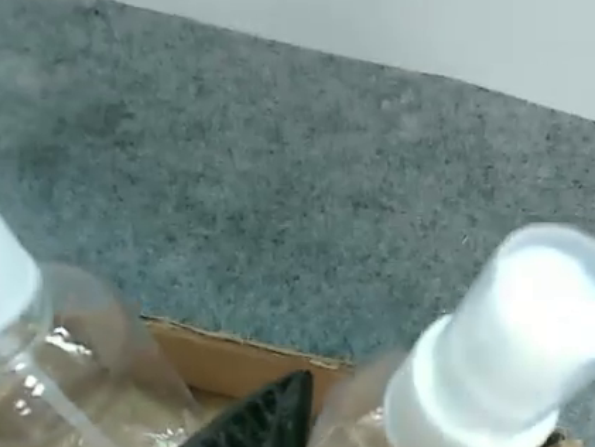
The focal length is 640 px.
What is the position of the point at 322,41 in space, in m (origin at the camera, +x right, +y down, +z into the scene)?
(0.011, -0.077, 0.277)

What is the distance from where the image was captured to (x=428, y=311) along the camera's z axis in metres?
0.216

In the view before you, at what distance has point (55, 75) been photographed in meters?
0.279

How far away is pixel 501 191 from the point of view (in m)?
0.239

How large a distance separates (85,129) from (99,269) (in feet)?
0.206

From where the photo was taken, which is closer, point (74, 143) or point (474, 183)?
point (474, 183)

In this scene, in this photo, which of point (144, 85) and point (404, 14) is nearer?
point (404, 14)

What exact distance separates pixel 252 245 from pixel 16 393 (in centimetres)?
12.1

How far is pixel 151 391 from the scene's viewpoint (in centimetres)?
14.9

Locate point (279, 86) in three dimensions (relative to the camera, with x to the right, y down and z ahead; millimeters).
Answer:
(-7, -56, 271)

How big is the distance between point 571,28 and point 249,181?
0.131 metres

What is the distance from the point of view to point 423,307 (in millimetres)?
217

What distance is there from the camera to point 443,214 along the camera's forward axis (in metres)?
0.235

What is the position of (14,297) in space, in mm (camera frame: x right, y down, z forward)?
(-43, 12, 104)

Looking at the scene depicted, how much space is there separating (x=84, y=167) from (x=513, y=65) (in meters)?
0.171

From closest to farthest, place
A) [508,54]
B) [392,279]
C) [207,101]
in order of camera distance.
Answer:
1. [392,279]
2. [508,54]
3. [207,101]

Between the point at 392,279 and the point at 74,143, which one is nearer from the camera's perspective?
the point at 392,279

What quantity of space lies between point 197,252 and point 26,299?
128 mm

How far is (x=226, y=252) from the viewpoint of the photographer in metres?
0.233

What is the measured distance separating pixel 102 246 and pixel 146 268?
0.019 meters

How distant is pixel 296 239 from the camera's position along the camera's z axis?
0.234 m

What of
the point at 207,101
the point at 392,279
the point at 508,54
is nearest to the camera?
the point at 392,279

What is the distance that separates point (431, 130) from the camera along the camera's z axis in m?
0.255
